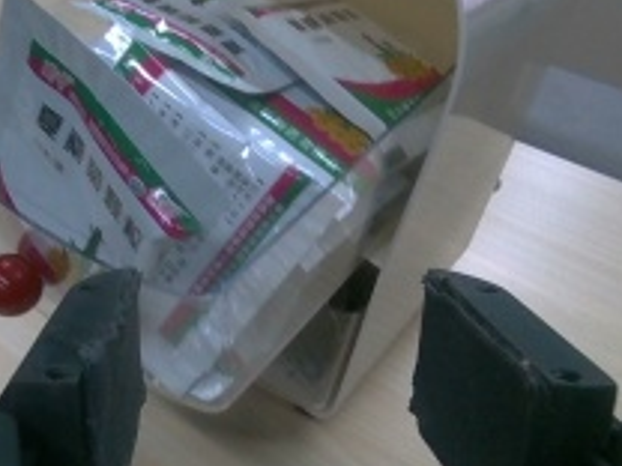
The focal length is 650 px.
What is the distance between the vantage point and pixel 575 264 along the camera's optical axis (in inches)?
16.81

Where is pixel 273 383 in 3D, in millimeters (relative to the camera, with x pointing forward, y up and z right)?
(266, -62, -16)

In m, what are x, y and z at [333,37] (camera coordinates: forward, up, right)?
(0.226, 0.066, 0.007)

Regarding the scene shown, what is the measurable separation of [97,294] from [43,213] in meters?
0.083

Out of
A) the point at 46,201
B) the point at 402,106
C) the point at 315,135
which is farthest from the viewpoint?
the point at 402,106

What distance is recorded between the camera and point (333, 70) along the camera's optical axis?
0.688 feet

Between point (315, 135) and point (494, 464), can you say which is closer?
point (494, 464)

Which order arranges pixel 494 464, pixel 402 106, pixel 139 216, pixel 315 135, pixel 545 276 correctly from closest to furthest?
pixel 494 464 < pixel 139 216 < pixel 315 135 < pixel 402 106 < pixel 545 276

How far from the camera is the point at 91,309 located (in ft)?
0.277

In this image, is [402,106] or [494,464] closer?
[494,464]

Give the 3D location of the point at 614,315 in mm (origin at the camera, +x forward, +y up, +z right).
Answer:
(393, -48, 170)

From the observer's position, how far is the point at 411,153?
0.208 m

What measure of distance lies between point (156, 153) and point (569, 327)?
0.305 meters

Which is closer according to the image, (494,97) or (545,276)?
(494,97)

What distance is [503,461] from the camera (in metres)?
0.080

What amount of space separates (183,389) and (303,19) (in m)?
0.131

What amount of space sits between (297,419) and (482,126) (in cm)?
14.5

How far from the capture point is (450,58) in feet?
0.823

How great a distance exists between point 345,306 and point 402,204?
42 mm

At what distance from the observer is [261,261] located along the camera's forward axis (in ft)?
0.570

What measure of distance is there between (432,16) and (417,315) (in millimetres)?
165

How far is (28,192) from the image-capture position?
0.163 metres

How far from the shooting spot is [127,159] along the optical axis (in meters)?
0.139
